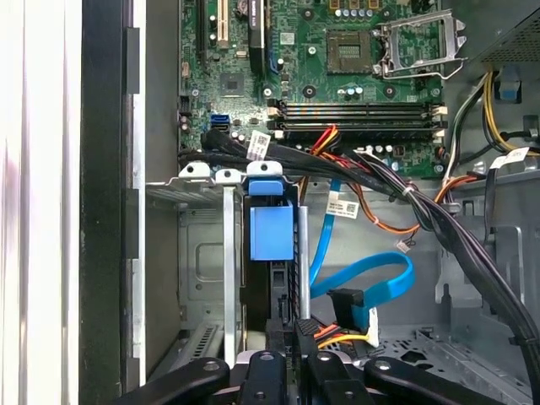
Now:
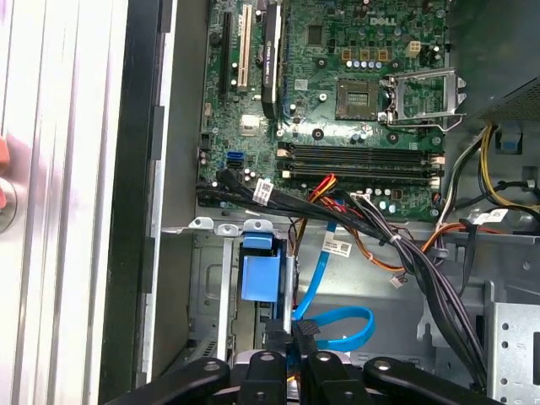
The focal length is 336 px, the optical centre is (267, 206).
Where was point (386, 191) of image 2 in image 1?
[388, 148]
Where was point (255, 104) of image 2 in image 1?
[238, 62]
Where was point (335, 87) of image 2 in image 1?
[324, 39]
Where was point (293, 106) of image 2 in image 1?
[280, 61]
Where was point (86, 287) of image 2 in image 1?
[57, 282]
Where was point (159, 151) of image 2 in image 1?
[136, 82]
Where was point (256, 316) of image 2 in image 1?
[269, 278]
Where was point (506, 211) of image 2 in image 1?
[527, 149]
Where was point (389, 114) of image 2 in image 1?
[384, 65]
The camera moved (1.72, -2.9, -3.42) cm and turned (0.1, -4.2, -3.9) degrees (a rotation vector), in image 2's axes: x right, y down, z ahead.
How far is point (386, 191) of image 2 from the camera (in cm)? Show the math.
Same point in image 1: (388, 148)
Lens distortion: small
Without the rotation = (388, 148) rotated by (-0.1, 4.2, 3.9) degrees = (420, 156)
Disparity in y = 156 - 191 = -35 px
Pixels from centre = 156 - 206 = -50 px
Depth = (focal length × move down - pixels from centre × move ahead) / disparity = (336 × (-2.9) - (-50) × (-3.42)) / (-35) = (-974.4 - 171) / (-35) = -1145.4 / (-35) = 32.7 cm
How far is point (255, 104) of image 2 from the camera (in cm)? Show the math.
Same point in image 1: (238, 62)
Lens distortion: small
Without the rotation = (238, 62) rotated by (-0.1, 4.2, 3.9) degrees = (272, 62)
Disparity in y = 62 - 104 = -42 px
Pixels from centre = 62 - 206 = -144 px
Depth = (focal length × move down - pixels from centre × move ahead) / disparity = (336 × (-2.9) - (-144) × (-3.42)) / (-42) = (-974.4 - 492.48) / (-42) = -1466.88 / (-42) = 34.9 cm
